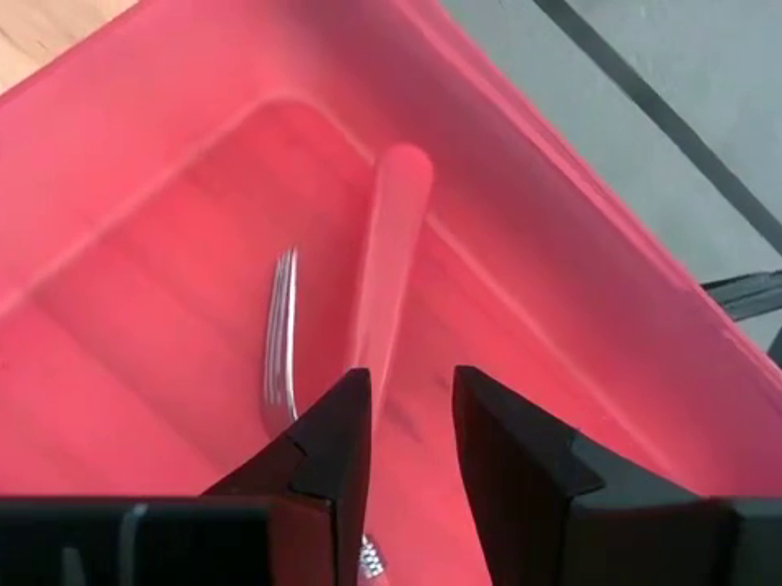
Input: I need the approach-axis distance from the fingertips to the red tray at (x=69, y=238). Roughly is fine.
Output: I'd say 0.06 m.
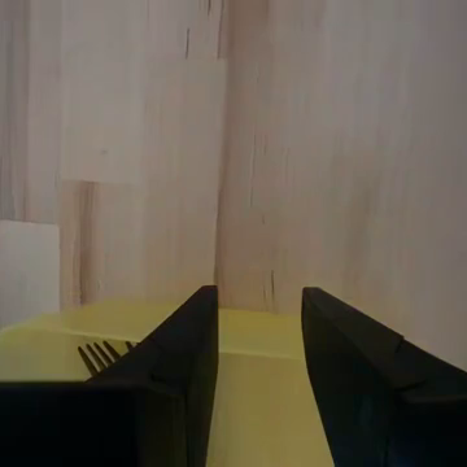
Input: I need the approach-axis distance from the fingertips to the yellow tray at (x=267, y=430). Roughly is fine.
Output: I'd say 0.08 m.
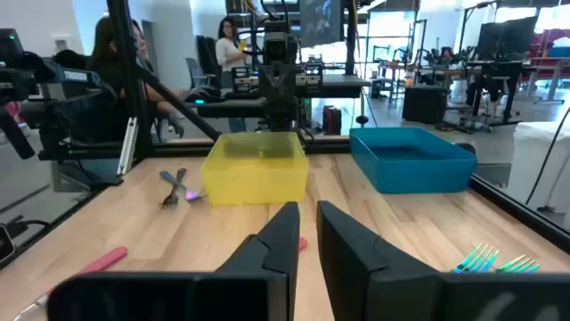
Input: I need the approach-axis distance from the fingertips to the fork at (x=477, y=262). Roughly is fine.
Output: I'd say 0.19 m.
